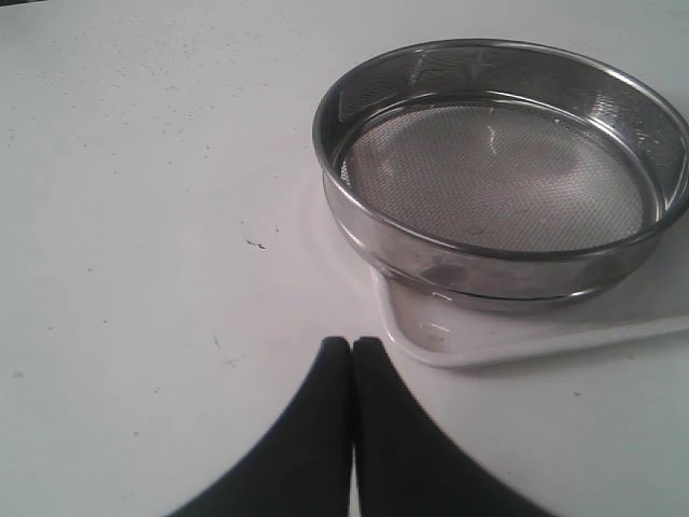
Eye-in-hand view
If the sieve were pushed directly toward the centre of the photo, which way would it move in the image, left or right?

left

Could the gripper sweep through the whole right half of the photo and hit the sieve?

yes

